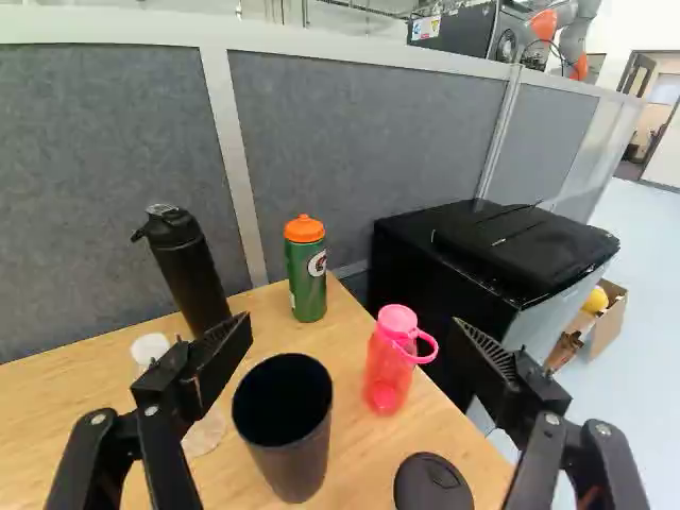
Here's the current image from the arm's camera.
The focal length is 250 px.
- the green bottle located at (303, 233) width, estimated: 6.8cm.
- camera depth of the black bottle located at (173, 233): 35.0cm.
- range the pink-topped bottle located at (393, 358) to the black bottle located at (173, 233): 34.0cm.
